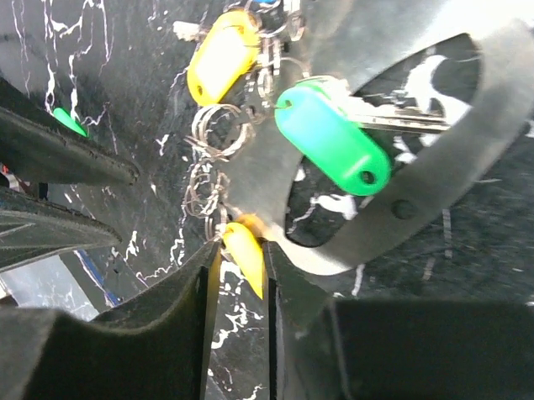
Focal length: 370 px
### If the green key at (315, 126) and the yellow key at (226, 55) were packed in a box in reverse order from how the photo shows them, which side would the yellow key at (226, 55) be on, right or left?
right

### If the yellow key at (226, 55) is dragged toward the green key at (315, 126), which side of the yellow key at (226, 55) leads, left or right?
right

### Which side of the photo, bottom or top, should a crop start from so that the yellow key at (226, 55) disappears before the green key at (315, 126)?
top

